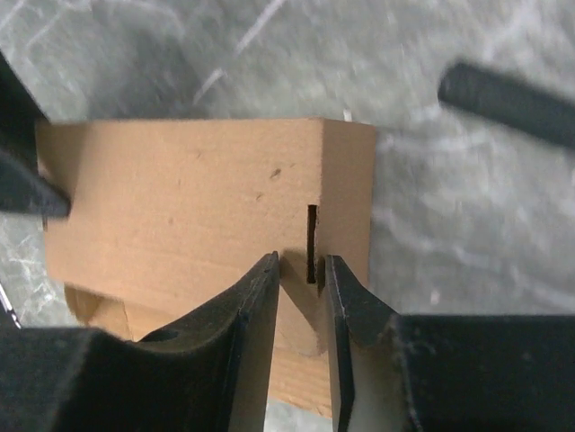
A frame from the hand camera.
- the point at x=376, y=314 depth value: 0.085 m
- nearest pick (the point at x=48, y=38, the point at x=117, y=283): the point at x=117, y=283
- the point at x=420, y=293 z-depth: 0.177 m
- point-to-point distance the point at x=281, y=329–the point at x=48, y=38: 0.283 m
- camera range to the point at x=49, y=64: 0.299 m
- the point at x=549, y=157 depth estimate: 0.143 m
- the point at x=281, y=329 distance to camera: 0.156 m
